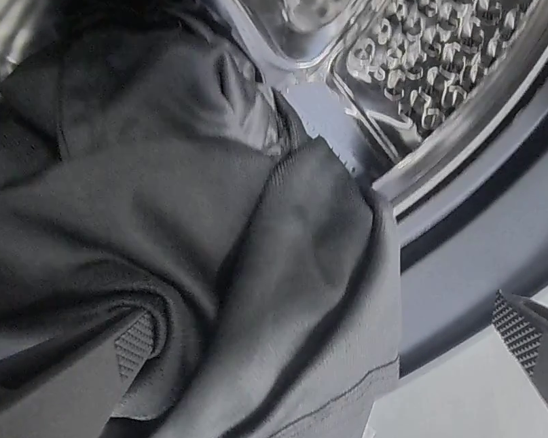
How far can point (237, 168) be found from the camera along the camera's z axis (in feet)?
0.483

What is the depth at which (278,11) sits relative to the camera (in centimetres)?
29.2

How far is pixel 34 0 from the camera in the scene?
20.5cm

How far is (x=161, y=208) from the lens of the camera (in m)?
0.127

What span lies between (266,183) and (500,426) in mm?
658

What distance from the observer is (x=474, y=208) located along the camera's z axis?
6.06 inches

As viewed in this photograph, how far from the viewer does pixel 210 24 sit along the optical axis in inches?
9.54

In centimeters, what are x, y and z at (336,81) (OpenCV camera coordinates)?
(6.6, -14.7, 35.5)

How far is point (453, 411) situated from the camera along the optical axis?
517 mm

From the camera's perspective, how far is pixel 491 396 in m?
0.546

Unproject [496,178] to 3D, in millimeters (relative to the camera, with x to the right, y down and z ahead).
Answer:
(101, -14, 142)

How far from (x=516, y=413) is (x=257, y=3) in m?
0.765

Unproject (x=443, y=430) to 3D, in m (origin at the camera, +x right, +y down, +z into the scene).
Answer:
(0.249, 0.347, 0.495)

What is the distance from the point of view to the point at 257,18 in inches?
11.17

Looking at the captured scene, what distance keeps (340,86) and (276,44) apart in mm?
84
